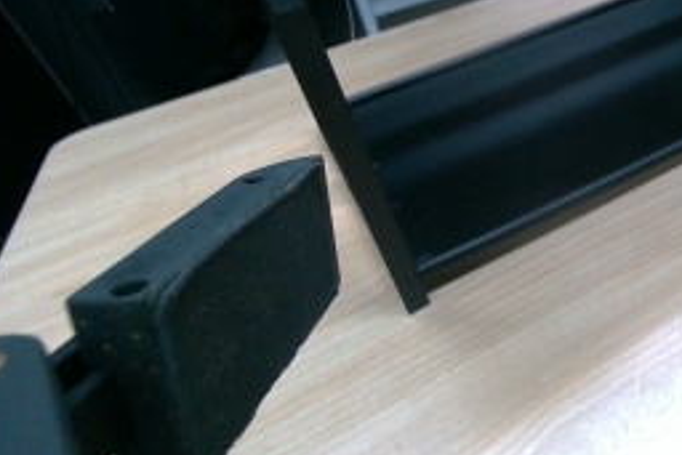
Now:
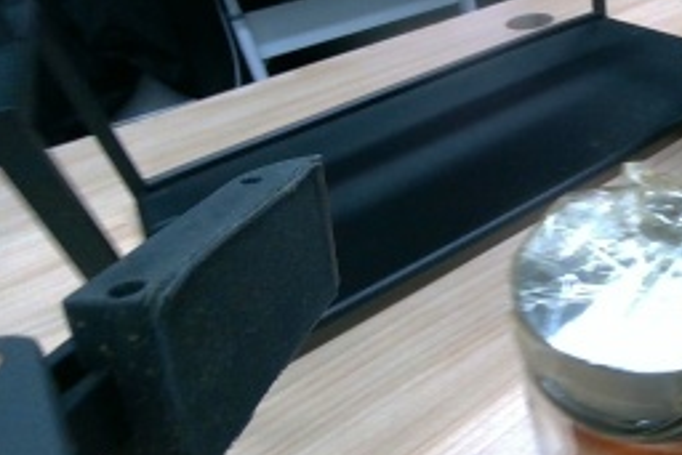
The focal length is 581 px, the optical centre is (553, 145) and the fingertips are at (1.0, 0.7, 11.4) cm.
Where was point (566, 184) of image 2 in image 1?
out of view
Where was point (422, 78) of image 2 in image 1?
[556, 24]
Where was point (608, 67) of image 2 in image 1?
out of view
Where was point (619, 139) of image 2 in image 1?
out of view
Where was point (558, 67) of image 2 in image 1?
out of view
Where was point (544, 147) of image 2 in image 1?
out of view
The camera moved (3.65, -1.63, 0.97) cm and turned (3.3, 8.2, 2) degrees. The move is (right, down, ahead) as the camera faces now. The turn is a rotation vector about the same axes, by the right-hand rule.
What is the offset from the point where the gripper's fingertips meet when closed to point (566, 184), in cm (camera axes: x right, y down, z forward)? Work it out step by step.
In image 1: out of view, so can't triangulate
Depth ≈ 26.4 cm
Right of the camera = (x - centre x) · depth / focal length = (566 - 553) · 26.4 / 581 = 0.6 cm
Down from the camera = (y - centre y) · depth / focal length = (184 - 145) · 26.4 / 581 = 1.8 cm
From the fingertips = (right, down, depth) - fingertips = (0.6, 1.8, 26.4) - (1.0, 0.7, 11.4) = (-0.4, 1.1, 15.0) cm
Between the fingers? no
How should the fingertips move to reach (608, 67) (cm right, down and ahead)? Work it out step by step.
In image 1: out of view, so can't triangulate
Depth ≈ 36.6 cm
Right of the camera = (x - centre x) · depth / focal length = (608 - 553) · 36.6 / 581 = 3.5 cm
Down from the camera = (y - centre y) · depth / focal length = (67 - 145) · 36.6 / 581 = -4.9 cm
From the fingertips = (right, down, depth) - fingertips = (3.5, -4.9, 36.6) - (1.0, 0.7, 11.4) = (2.5, -5.6, 25.2) cm
Between the fingers? no
